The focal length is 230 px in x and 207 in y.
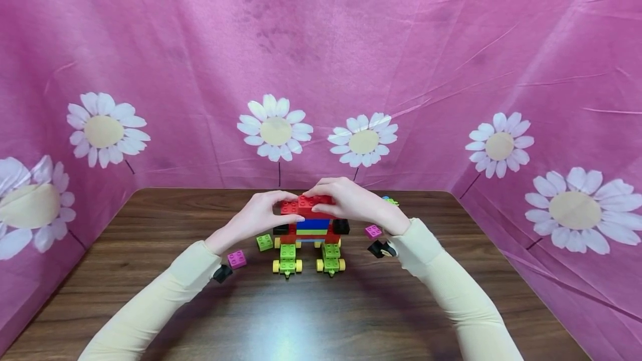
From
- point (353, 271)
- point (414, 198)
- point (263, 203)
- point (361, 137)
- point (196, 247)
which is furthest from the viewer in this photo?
point (414, 198)

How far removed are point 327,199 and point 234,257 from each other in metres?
0.256

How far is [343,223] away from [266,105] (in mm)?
339

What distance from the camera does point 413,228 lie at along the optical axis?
34.2 cm

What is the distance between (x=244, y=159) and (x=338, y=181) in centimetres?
34.9

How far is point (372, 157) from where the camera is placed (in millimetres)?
649

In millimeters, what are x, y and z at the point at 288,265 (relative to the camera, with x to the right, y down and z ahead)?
(-58, 201, 493)

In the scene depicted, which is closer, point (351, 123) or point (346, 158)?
point (351, 123)

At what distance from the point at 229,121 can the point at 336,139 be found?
265 millimetres

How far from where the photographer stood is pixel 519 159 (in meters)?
0.559

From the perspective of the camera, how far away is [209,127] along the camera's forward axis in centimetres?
55.7

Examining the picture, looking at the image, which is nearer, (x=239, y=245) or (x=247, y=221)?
(x=247, y=221)

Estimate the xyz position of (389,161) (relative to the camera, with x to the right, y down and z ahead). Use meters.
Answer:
(0.215, -0.062, 0.677)

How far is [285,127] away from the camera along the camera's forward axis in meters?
0.572

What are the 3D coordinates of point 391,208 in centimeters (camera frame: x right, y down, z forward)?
(11.5, 4.6, 35.2)

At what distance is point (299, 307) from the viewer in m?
0.454

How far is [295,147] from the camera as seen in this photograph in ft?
2.009

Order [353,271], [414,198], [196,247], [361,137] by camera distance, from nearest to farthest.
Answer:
[196,247], [353,271], [361,137], [414,198]

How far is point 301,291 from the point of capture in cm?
48.1

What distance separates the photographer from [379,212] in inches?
13.52

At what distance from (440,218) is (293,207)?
1.648 ft

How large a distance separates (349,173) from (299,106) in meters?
0.269

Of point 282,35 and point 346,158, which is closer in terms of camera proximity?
point 282,35
